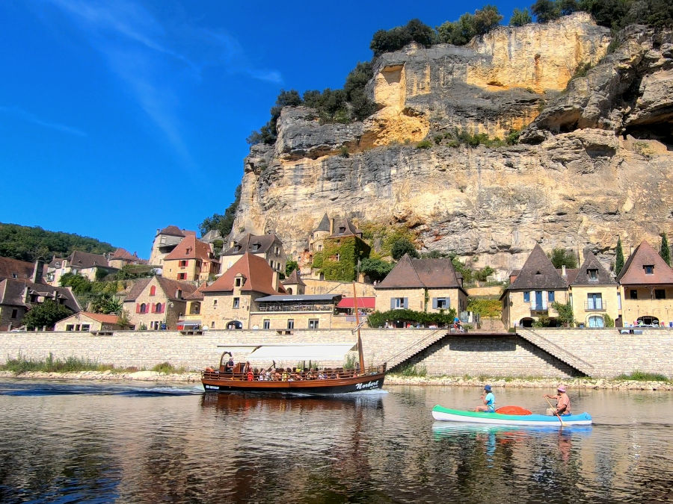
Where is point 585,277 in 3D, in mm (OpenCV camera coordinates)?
(16851, 1718, 36312)

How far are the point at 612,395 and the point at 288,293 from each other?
28.2 meters

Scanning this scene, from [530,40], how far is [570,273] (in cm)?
3730

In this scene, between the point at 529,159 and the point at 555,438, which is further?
the point at 529,159

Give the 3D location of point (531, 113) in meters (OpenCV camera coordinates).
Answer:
(21.75, -15.53, 60.00)

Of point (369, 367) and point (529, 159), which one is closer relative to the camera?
point (369, 367)

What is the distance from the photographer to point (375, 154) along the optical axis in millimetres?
63469

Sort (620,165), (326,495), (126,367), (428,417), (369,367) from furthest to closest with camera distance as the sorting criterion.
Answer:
1. (620,165)
2. (126,367)
3. (369,367)
4. (428,417)
5. (326,495)

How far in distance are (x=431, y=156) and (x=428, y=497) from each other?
52.2 meters

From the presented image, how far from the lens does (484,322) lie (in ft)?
133

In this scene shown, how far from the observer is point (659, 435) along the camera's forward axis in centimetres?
1639

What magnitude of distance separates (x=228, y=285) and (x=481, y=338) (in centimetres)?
1946

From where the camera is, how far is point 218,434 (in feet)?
54.9

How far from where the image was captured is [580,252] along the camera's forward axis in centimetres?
5062

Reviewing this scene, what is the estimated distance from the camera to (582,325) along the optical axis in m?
35.2

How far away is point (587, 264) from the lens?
120 ft

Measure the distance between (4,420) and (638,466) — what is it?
64.8 feet

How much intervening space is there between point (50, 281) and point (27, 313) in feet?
118

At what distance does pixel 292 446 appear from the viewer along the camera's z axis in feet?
48.9

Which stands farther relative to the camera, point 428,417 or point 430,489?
point 428,417

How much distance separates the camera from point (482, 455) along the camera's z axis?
556 inches

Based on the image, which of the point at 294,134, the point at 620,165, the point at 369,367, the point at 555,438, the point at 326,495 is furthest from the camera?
the point at 294,134

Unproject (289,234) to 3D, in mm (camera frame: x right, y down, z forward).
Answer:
(-5582, -2144, 64188)
